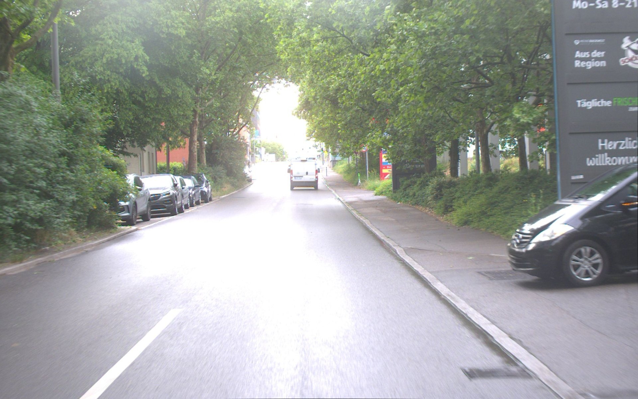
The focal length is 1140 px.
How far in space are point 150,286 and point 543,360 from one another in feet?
26.3

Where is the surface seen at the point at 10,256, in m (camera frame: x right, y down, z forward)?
(-5.22, 1.02, 19.40)

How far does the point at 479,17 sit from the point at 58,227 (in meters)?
11.3

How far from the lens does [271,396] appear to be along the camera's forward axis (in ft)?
26.3

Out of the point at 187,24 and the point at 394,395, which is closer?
the point at 394,395

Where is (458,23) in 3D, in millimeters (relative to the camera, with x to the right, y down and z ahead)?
(3022, -3665, 24380)

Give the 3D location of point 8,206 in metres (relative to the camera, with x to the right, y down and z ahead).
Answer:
(-5.08, 0.18, 18.73)

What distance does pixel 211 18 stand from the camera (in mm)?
65851

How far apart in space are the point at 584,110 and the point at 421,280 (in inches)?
247

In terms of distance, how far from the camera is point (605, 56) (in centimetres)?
2114

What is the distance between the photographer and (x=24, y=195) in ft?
62.2

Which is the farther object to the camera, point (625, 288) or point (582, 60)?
point (582, 60)

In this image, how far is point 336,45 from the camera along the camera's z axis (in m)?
44.7

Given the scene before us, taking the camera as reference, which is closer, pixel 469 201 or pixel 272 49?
pixel 469 201

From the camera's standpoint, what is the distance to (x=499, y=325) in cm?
1166

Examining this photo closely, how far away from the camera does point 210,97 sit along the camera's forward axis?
6733cm

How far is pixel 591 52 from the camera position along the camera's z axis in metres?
21.1

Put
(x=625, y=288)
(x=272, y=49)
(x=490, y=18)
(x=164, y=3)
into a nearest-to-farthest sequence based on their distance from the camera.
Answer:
(x=625, y=288) → (x=490, y=18) → (x=164, y=3) → (x=272, y=49)

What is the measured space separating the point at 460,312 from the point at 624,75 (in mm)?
9963

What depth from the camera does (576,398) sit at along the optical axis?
25.7ft

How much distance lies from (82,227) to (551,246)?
14.8 m

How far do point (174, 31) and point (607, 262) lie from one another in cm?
4748

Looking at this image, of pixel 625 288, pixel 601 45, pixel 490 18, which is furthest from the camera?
pixel 490 18
